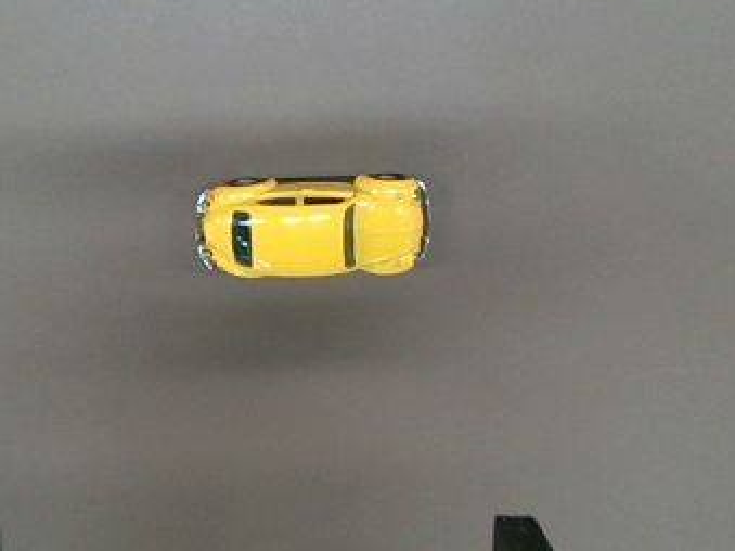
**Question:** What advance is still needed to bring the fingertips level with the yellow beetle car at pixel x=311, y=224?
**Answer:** 222 millimeters

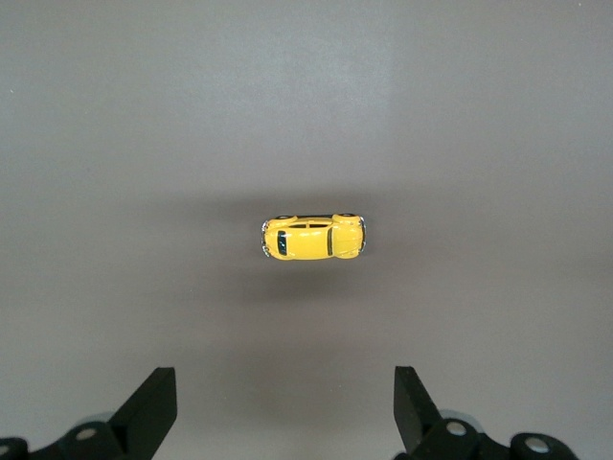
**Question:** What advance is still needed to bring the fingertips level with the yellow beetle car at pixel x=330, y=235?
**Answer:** 222 millimeters

